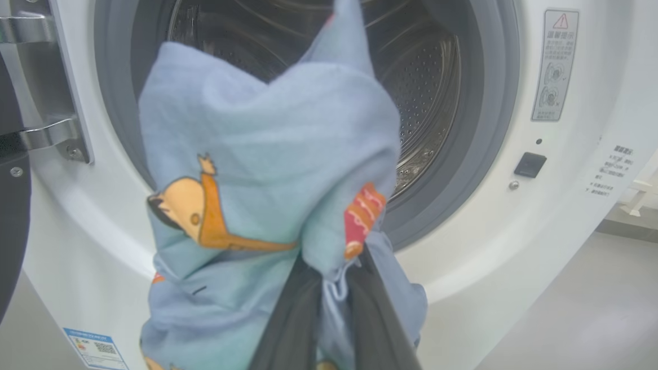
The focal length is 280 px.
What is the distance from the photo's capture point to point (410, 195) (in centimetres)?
29.4

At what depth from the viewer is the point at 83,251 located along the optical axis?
270 millimetres

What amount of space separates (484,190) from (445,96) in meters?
0.096

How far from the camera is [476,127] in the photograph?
22.2 cm

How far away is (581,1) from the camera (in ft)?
0.548

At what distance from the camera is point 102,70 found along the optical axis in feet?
0.649

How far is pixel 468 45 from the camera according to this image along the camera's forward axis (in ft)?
0.669

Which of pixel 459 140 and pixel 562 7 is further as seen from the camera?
pixel 459 140

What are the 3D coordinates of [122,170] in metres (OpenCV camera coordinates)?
(-0.179, -0.013, 0.242)

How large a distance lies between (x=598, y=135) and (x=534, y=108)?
0.186 feet

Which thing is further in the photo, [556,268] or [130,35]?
[556,268]

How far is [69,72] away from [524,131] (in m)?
0.353

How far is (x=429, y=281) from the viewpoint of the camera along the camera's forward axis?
307mm

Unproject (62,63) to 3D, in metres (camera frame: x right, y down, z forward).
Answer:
(-0.191, -0.087, 0.193)

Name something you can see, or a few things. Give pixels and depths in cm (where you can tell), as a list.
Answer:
- door hinge (43, 136): 19.8 cm
- clothes (262, 171)

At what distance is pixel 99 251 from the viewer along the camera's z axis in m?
0.270

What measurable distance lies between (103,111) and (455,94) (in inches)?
11.46
